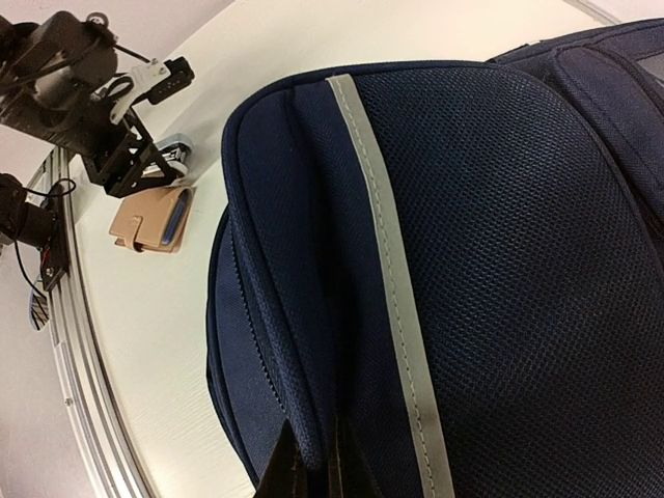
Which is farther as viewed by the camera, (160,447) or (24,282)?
(24,282)

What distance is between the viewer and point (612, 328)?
0.092m

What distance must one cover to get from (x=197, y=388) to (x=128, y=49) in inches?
21.76

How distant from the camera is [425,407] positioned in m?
0.095

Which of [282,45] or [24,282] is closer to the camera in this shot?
[282,45]

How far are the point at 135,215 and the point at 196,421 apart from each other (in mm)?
238

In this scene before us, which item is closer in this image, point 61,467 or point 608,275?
point 608,275

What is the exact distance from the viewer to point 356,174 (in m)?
0.114

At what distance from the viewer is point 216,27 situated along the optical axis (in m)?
0.491

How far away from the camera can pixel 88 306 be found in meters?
0.402

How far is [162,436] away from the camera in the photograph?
0.306 metres

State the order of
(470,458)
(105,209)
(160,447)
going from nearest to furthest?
(470,458), (160,447), (105,209)

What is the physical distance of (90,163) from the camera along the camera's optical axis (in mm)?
298

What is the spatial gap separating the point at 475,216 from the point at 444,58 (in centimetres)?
28.9

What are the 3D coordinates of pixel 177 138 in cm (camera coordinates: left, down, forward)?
(17.8, -13.5, 39.6)

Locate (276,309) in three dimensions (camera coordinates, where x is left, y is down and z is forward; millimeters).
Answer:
(10, 13, 76)

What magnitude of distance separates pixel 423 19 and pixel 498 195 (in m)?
0.341

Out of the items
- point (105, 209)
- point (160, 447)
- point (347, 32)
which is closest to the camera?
point (160, 447)

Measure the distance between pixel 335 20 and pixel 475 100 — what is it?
0.357 m

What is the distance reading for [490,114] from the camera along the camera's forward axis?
0.399 feet

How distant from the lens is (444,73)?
0.417ft

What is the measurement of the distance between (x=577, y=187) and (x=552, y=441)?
89mm

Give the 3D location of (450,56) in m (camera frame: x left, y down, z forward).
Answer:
(-0.129, -0.197, 0.313)
